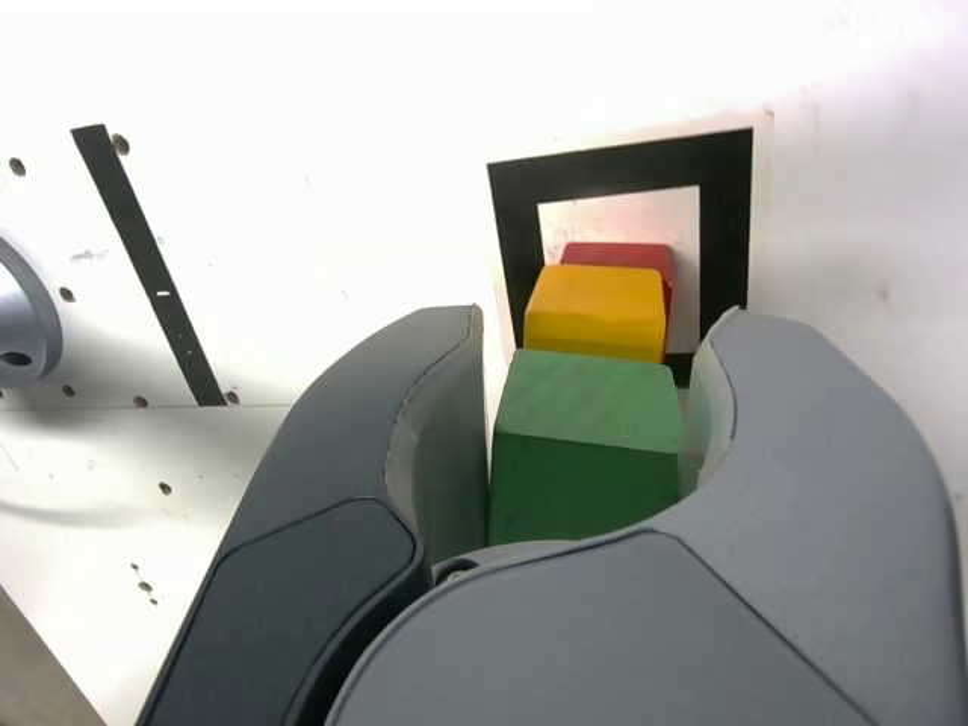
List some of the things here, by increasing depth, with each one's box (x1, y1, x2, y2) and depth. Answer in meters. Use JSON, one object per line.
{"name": "yellow block", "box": [525, 265, 667, 363], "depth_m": 0.170}
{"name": "red block", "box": [561, 242, 675, 319], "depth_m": 0.224}

